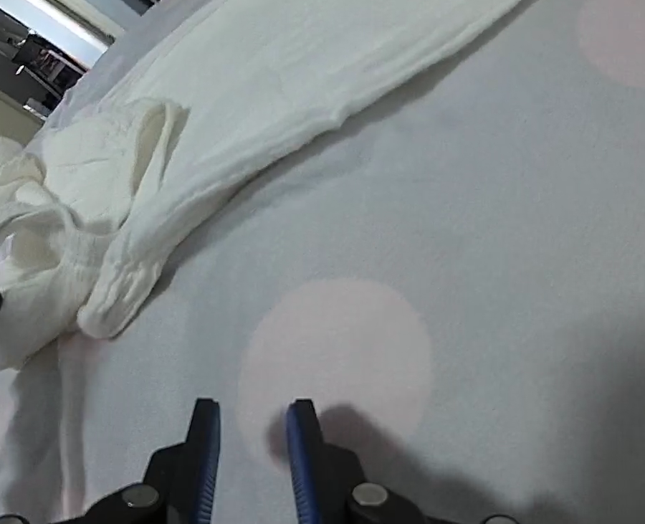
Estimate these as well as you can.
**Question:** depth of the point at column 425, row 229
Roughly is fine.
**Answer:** 14 centimeters

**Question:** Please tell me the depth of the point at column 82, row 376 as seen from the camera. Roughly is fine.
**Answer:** 23 centimeters

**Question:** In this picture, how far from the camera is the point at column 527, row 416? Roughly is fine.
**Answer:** 10 centimeters

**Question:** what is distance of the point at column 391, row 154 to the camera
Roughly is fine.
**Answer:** 17 centimeters

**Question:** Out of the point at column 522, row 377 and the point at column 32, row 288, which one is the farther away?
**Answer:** the point at column 32, row 288

